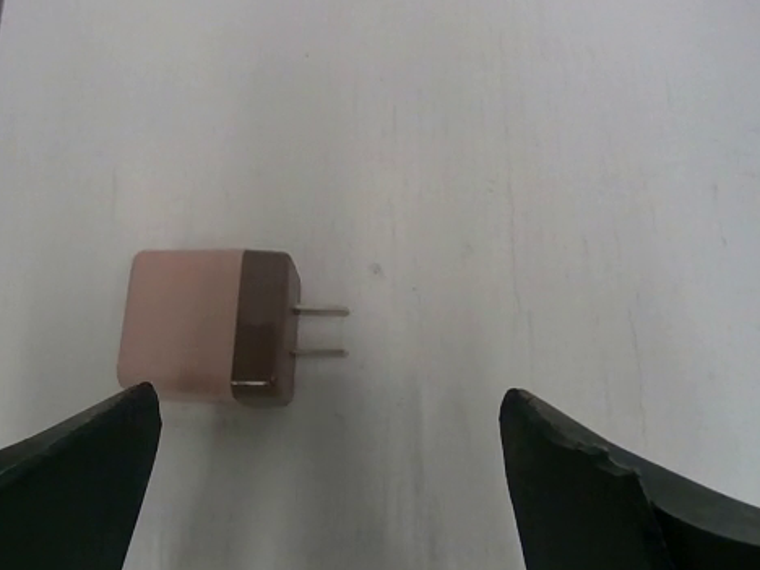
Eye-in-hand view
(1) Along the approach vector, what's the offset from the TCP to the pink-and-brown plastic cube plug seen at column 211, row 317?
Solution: Only counting the approach direction, the pink-and-brown plastic cube plug seen at column 211, row 317 is forward of the fingertip plane by 0.03 meters.
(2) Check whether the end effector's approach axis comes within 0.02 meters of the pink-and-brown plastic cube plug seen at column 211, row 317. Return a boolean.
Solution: False
